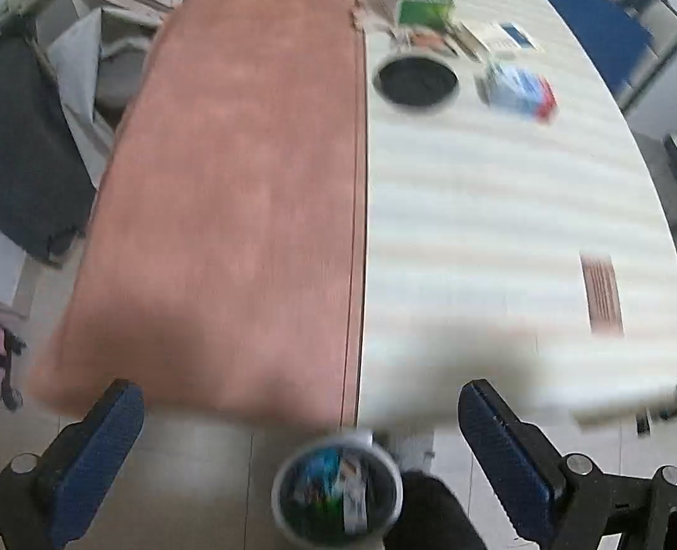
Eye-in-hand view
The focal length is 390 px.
**Question:** Estimate depth: point [334, 324]. (Unit: millimeters) Roughly is fine. Return JSON.
**Answer:** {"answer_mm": 296}

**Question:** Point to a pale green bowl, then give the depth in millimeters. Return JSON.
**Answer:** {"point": null, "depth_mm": null}

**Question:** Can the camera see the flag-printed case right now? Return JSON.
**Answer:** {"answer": false}

**Question:** Work out how far point [282, 229] is from the camera's viewpoint. (Unit: millimeters) Roughly is fine. Return JSON.
**Answer:** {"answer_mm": 322}

**Question:** Where in the image do you see a white bin, and how far from the camera (in millimeters)? Return JSON.
**Answer:** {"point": [337, 491], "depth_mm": 702}

**Question:** At which pixel can you see the table, and how far away, in millimeters? Return JSON.
**Answer:** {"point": [484, 219], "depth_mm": 341}

